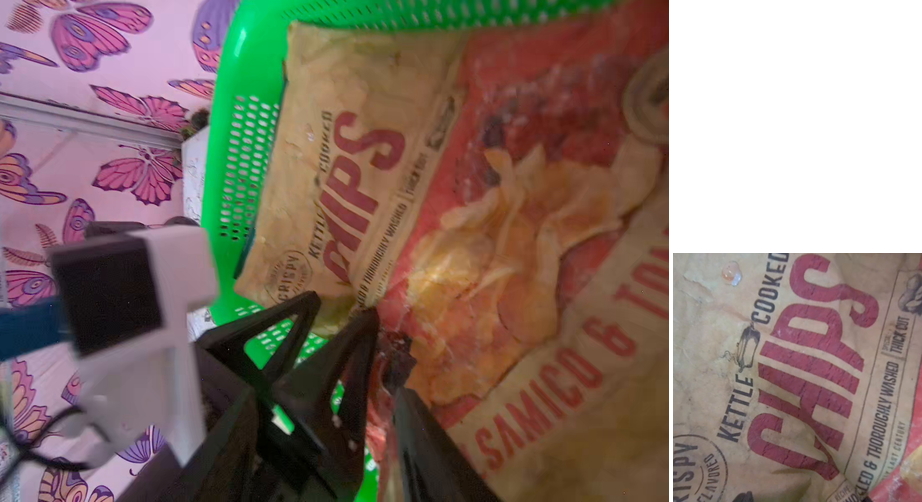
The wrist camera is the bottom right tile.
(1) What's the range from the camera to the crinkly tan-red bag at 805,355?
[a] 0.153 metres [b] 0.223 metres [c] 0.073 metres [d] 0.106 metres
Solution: [d]
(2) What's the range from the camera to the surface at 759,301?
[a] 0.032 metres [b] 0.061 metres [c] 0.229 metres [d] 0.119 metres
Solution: [d]
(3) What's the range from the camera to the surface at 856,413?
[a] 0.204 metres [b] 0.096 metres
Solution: [b]
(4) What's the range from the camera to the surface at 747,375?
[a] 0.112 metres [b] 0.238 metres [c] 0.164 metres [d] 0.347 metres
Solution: [a]
